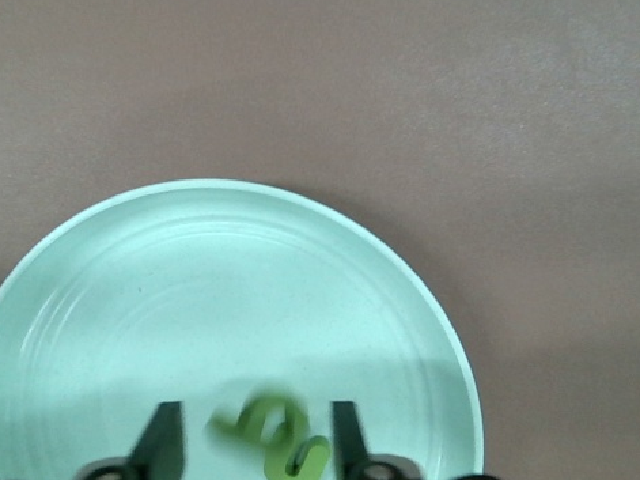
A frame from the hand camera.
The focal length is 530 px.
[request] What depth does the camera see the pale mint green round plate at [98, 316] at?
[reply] 8.4 inches
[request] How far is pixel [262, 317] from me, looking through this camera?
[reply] 8.4 inches
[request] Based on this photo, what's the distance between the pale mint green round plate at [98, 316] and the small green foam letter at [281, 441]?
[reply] 3.6 inches
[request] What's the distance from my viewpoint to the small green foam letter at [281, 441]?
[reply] 8.3 inches
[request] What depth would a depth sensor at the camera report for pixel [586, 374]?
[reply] 8.6 inches
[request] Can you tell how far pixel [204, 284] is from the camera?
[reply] 8.3 inches
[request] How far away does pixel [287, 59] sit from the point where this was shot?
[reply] 8.3 inches
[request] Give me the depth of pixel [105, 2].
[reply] 8.3 inches
